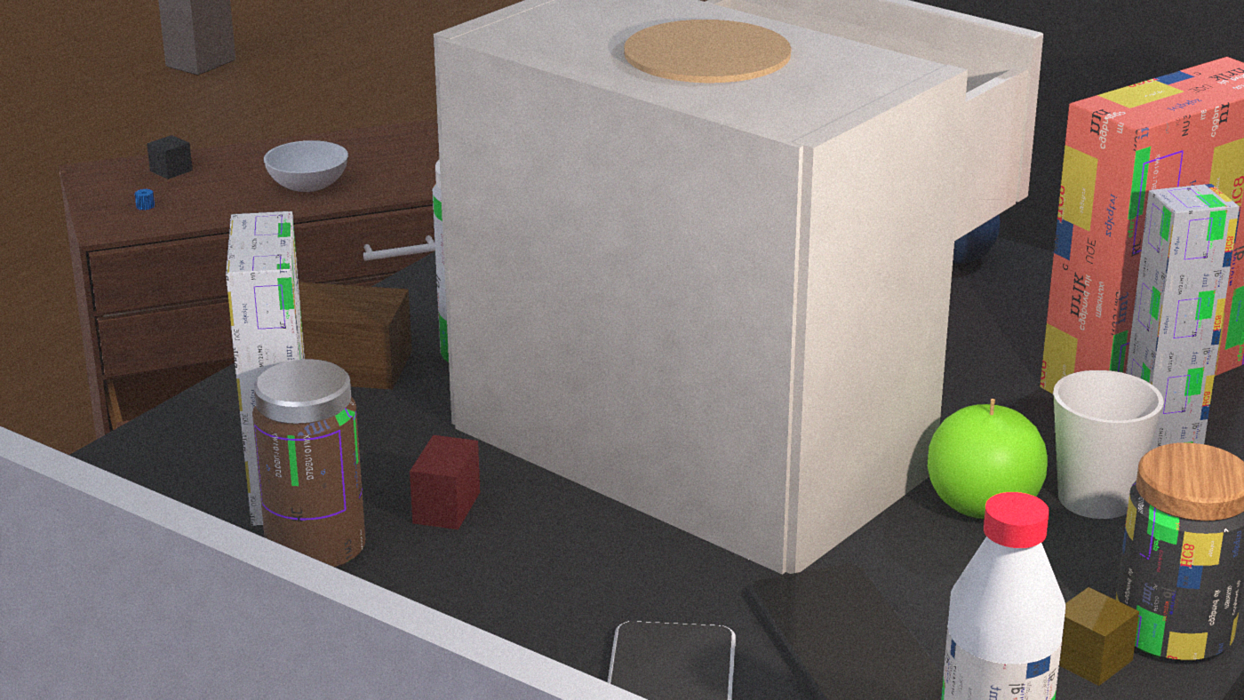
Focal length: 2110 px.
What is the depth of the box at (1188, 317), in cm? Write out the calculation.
Real size ≈ 5.5 cm
Endpoints: (1133, 311), (1221, 322)
Apparent size = √((1221 - 1133)² + (322 - 311)²) = 89 px
Depth = focal length · real size / apparent size = 2110 · 5.5 / 89 = 130.4 cm
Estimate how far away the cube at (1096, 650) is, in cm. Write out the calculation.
Real size ≈ 5.0 cm
Endpoints: (1092, 682), (1104, 594)
Apparent size = √((1104 - 1092)² + (682 - 594)²) = 89 px
Depth = focal length · real size / apparent size = 2110 · 5.0 / 89 = 118.5 cm
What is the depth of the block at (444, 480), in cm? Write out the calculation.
Real size ≈ 5.9 cm
Endpoints: (444, 436), (444, 527)
Apparent size = 527 - 436 = 91 px
Depth = focal length · real size / apparent size = 2110 · 5.9 / 91 = 136.8 cm
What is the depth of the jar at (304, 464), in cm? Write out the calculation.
Real size ≈ 6.0 cm
Endpoints: (258, 468), (359, 461)
Apparent size = √((359 - 258)² + (468 - 461)²) = 101 px
Depth = focal length · real size / apparent size = 2110 · 6.0 / 101 = 125.3 cm
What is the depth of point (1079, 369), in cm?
144.4
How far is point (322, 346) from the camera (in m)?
1.475
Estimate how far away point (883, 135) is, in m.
1.199
